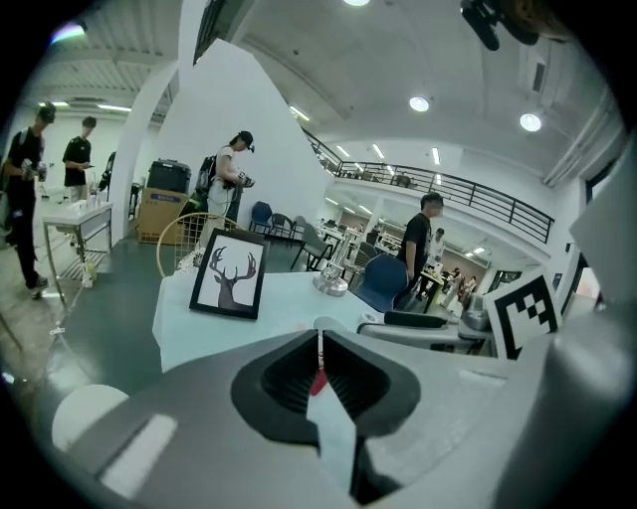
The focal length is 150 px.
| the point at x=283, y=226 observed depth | 3272 mm |
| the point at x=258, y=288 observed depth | 333 mm |
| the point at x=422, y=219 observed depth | 1379 mm |
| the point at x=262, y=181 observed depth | 2649 mm |
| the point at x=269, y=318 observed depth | 334 mm |
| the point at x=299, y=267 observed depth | 2437 mm |
